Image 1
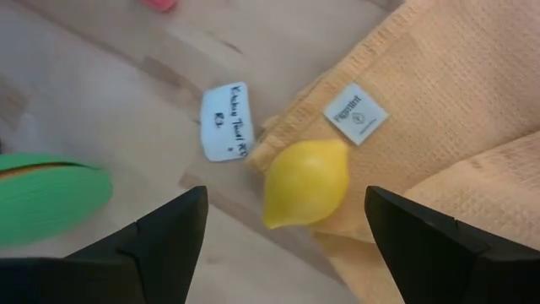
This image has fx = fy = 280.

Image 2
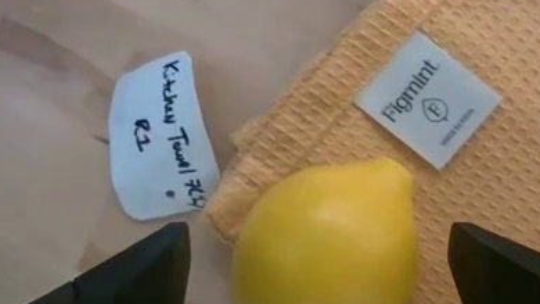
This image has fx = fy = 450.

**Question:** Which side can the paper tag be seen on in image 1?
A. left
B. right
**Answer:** B.

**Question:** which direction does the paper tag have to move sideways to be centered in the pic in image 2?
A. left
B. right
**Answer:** A.

